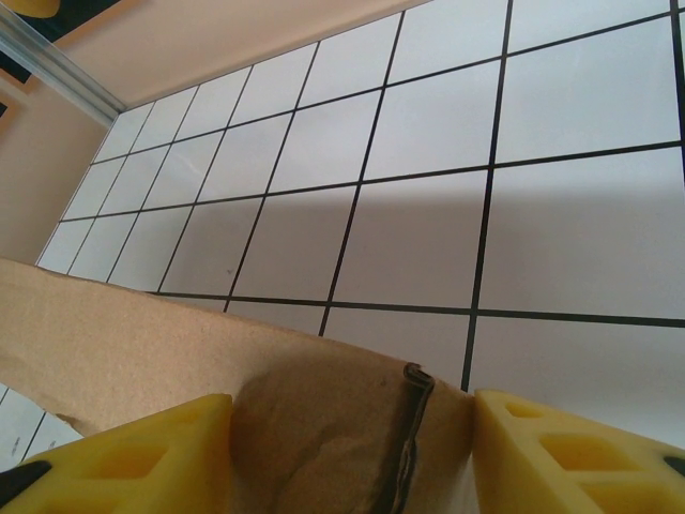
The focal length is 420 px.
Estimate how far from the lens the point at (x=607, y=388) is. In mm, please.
about 191 millimetres
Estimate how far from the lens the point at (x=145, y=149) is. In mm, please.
about 563 millimetres
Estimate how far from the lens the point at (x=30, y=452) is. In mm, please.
about 393 millimetres
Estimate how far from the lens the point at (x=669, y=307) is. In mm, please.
about 192 millimetres
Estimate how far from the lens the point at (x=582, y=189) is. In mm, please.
about 237 millimetres
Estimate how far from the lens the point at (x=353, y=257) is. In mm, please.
about 299 millimetres
